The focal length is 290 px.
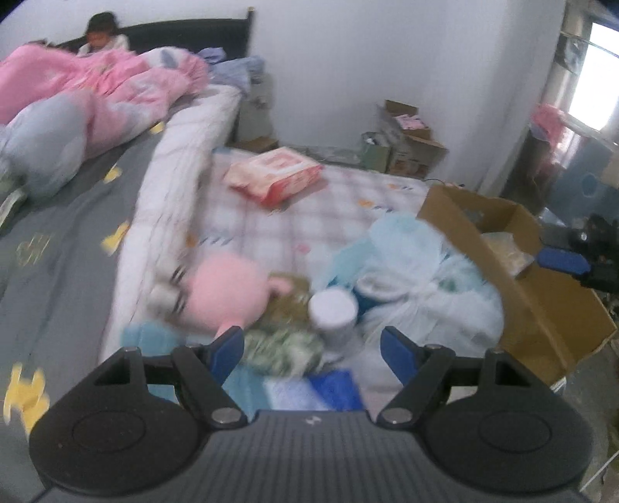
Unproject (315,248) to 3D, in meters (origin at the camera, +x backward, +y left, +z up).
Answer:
(-0.455, -0.004, 0.023)

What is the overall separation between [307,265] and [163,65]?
3.114ft

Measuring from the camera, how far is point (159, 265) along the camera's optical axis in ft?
0.97

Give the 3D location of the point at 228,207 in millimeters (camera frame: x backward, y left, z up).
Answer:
(-488, 148, 98)

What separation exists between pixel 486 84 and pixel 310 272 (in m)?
1.66

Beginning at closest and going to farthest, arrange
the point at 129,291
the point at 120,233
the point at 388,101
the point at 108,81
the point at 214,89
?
the point at 129,291 < the point at 120,233 < the point at 108,81 < the point at 214,89 < the point at 388,101

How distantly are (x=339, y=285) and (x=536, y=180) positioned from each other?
2749 mm

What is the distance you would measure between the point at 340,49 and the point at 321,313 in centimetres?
195.2

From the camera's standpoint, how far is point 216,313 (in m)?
0.27

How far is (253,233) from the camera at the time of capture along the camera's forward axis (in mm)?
454

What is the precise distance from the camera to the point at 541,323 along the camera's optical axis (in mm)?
254

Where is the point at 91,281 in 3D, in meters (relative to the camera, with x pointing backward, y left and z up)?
(-0.249, 0.242, -0.019)

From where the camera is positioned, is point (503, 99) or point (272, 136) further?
point (272, 136)

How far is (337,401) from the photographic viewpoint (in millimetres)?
238

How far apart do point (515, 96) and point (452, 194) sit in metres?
1.49

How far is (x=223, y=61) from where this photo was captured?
137.9cm

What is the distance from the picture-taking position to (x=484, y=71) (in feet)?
3.93

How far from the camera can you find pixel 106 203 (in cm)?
37.6

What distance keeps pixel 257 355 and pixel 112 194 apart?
1.300 ft

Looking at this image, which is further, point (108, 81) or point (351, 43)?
point (351, 43)

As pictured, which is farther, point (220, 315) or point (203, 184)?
point (203, 184)

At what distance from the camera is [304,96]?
176.0 centimetres

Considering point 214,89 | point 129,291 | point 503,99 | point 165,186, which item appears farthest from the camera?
point 503,99
